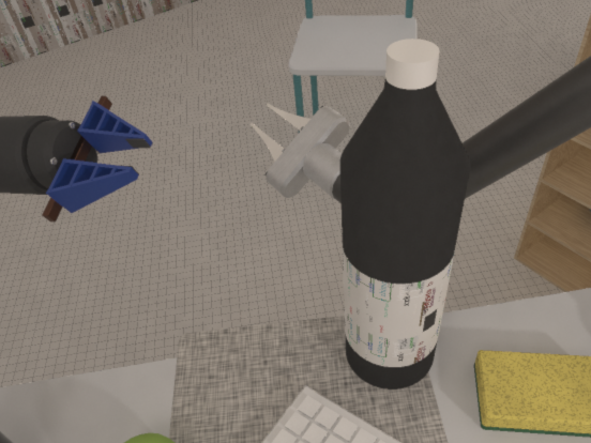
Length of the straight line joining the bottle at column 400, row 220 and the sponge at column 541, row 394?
Approximately 23 cm.
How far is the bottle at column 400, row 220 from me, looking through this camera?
Close to 34 cm.
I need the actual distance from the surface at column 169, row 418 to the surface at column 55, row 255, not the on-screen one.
Roughly 163 cm in a straight line.
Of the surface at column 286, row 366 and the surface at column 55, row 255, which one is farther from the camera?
The surface at column 55, row 255, I'd say.
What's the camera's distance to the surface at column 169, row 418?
Close to 49 cm.
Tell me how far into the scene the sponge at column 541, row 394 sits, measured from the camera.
About 45 cm.
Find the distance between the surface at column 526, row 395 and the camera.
45 cm, roughly.
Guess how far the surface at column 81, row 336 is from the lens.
Roughly 166 cm.
